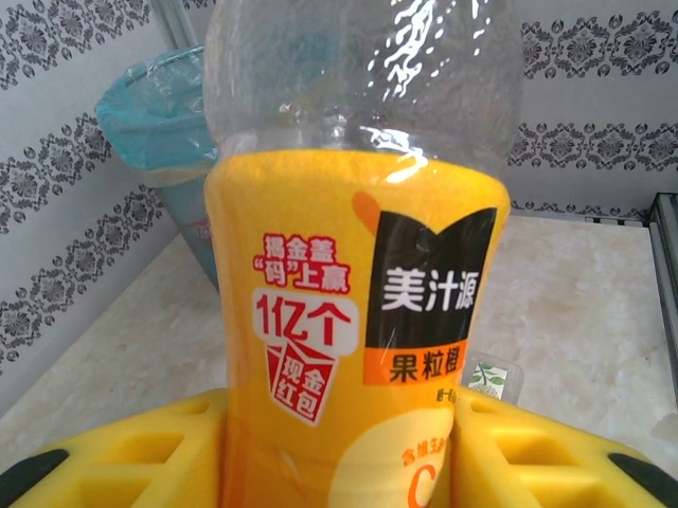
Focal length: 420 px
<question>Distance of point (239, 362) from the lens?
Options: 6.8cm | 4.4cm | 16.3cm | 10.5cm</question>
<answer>6.8cm</answer>
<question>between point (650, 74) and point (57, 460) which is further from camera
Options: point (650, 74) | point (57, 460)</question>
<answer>point (650, 74)</answer>
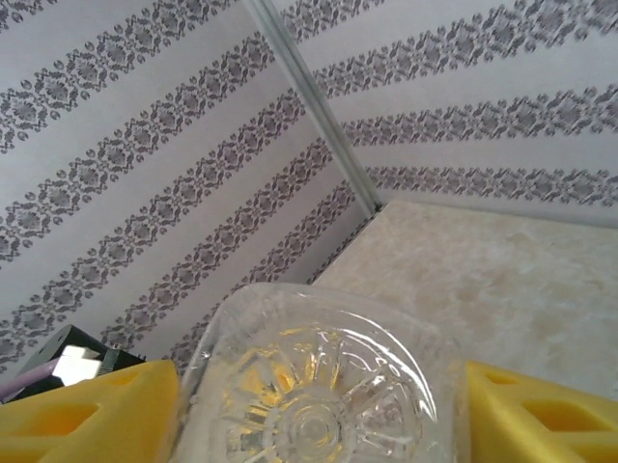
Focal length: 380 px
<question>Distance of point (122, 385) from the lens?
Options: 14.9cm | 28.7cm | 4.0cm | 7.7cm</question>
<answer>7.7cm</answer>
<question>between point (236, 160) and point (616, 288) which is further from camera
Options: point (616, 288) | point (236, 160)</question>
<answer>point (236, 160)</answer>
